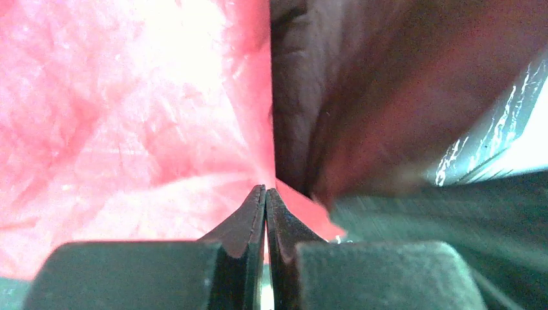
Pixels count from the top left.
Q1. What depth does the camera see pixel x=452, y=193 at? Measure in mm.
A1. 88mm

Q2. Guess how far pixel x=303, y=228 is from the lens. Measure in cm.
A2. 8.8cm

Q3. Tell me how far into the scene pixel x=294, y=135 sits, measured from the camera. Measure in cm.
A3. 20.3cm

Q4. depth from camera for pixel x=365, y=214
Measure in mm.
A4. 97mm

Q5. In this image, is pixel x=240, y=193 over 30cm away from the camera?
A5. No

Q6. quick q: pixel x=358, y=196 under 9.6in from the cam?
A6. Yes

